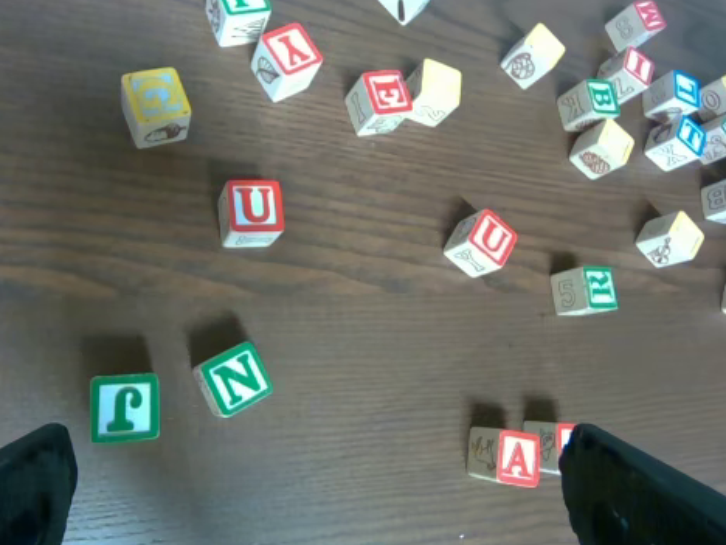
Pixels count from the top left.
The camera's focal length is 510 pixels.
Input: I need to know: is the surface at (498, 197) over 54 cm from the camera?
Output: Nope
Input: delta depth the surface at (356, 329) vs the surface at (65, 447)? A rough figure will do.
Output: Around 22 cm
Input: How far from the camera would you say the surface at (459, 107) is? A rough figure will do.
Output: Around 39 cm
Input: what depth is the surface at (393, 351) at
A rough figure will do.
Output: Around 32 cm
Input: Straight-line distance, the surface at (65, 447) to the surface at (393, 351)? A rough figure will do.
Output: Around 24 cm
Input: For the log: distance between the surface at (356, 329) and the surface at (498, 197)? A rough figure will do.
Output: Around 16 cm
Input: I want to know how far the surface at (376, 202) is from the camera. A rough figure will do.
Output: Around 34 cm
